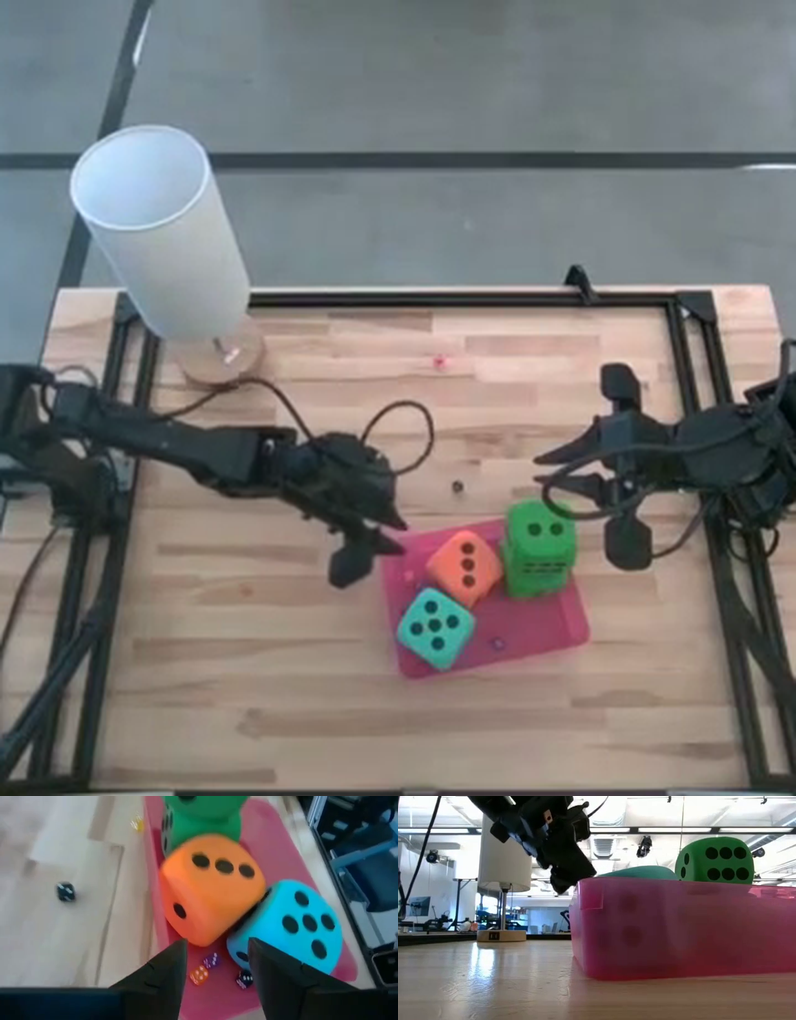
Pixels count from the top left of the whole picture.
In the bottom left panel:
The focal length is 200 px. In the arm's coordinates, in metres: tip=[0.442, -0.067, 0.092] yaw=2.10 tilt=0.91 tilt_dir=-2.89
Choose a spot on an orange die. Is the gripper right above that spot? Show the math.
Orange die: at (211, 889)
Where the gripper would land: (174, 980)
Gap right in the image ≈ 0.009 m
Gap up in the image ≈ 0.059 m
Image right, in the arm's axes = (cos(yaw), sin(yaw)) = (cos(2.10), sin(2.10)) = (-0.505, 0.863)
Image up, in the arm's axes = (-sin(yaw), cos(yaw)) = (-0.863, -0.505)
Move = gap right × image right + gap up × image up = 0.009 × (-0.505, 0.863) + 0.059 × (-0.863, -0.505) = (-0.055, -0.022) m
Goal = tip + move = (0.442, -0.067) + (-0.055, -0.022) = (0.387, -0.089) m
Distance to move = √((-0.055)² + (-0.022)²) = 0.059 m
Lined up (within 0.02 m)? 0.059 ≥ 0.02, so no
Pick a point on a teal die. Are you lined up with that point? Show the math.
Teal die: at (292, 927)
Where the gripper would land: (174, 980)
Gap right in the image ≈ 0.080 m
Gap up in the image ≈ 0.033 m
Image right, in the arm's axes = (cos(yaw), sin(yaw)) = (cos(2.10), sin(2.10)) = (-0.505, 0.863)
Image up, in the arm's axes = (-sin(yaw), cos(yaw)) = (-0.863, -0.505)
Move = gap right × image right + gap up × image up = 0.080 × (-0.505, 0.863) + 0.033 × (-0.863, -0.505) = (-0.069, 0.052) m
Goal = tip + move = (0.442, -0.067) + (-0.069, 0.052) = (0.373, -0.015) m
Distance to move = √((-0.069)² + 0.052²) = 0.086 m
Lined up (within 0.02 m)? 0.086 ≥ 0.02, so no
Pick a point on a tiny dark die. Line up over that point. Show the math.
Tiny dark die: at (65, 891)
Where the gripper would land: (174, 980)
Gap right in the image ≈ -0.113 m
Gap up in the image ≈ 0.071 m
Image right, in the arm's axes = (cos(yaw), sin(yaw)) = (cos(2.10), sin(2.10)) = (-0.505, 0.863)
Image up, in the arm's axes = (-sin(yaw), cos(yaw)) = (-0.863, -0.505)
Move = gap right × image right + gap up × image up = -0.113 × (-0.505, 0.863) + 0.071 × (-0.863, -0.505) = (-0.004, -0.133) m
Goal = tip + move = (0.442, -0.067) + (-0.004, -0.133) = (0.438, -0.200) m
Distance to move = √((-0.004)² + (-0.133)²) = 0.133 m
Lined up before moving (within 0.02 m)? 0.133 ≥ 0.02, so no
